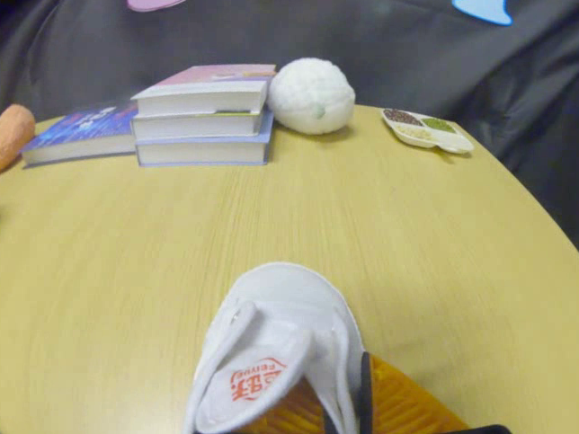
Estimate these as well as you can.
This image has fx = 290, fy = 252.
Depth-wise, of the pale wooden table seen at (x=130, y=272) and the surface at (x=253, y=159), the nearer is the pale wooden table seen at (x=130, y=272).
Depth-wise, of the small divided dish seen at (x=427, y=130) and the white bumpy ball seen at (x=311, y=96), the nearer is the white bumpy ball.
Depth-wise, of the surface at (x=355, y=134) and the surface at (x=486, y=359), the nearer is the surface at (x=486, y=359).
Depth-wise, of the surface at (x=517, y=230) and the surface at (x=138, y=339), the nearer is the surface at (x=138, y=339).
